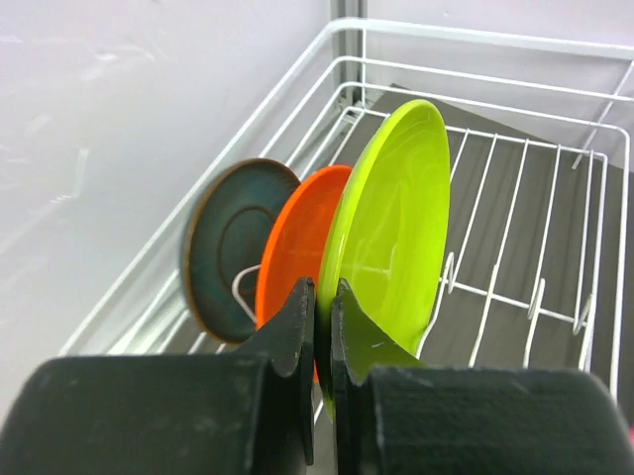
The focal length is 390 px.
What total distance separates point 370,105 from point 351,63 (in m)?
0.055

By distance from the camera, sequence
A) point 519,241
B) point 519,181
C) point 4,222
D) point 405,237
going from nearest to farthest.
point 405,237, point 4,222, point 519,241, point 519,181

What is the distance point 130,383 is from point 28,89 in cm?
26.6

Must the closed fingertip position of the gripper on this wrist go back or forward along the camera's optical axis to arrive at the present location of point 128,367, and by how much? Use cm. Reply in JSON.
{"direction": "back", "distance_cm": 11.5}

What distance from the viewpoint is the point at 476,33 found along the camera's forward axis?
1.205 ft

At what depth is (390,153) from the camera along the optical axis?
0.570 ft

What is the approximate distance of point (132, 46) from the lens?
263 millimetres

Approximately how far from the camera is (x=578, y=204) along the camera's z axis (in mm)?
360

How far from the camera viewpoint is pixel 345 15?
1.401ft

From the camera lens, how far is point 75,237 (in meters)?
0.295

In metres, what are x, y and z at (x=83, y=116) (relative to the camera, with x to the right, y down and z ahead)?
(-0.160, -0.082, 0.257)

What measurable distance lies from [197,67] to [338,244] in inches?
10.38

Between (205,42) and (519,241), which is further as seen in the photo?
(519,241)

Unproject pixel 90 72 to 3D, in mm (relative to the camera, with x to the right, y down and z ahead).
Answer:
(-150, -108, 248)

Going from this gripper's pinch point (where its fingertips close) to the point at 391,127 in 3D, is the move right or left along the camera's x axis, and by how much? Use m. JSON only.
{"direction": "right", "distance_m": 0.025}

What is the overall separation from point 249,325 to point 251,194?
97 mm

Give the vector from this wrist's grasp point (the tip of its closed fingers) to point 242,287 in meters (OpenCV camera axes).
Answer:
(-0.059, 0.017, 0.131)

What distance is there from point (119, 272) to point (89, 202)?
79 mm

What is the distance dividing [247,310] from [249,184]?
9.2 cm

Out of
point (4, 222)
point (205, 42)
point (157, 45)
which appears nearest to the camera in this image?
point (4, 222)

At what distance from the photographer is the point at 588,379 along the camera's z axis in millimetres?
33

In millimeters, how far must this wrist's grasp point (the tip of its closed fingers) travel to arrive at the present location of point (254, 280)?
149

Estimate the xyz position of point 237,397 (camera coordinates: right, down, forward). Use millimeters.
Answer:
(-7, 13, 32)

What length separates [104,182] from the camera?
0.294m

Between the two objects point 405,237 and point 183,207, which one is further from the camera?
point 183,207

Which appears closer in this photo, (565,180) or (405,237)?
(405,237)

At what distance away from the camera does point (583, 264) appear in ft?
1.060
